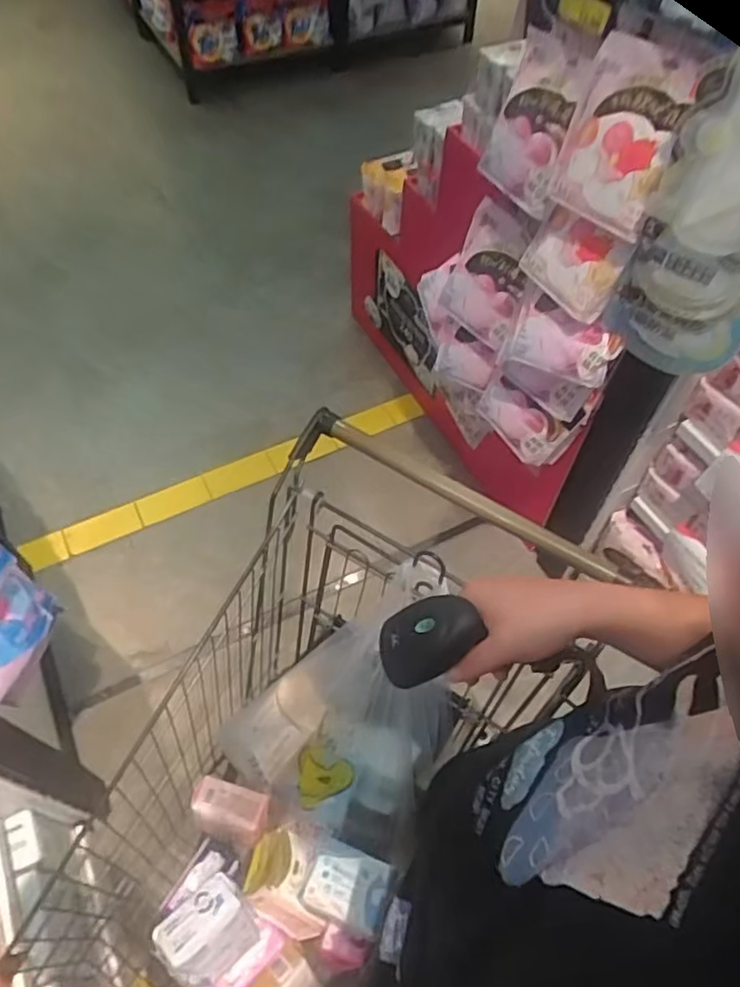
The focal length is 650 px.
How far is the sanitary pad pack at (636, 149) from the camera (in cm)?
98.4
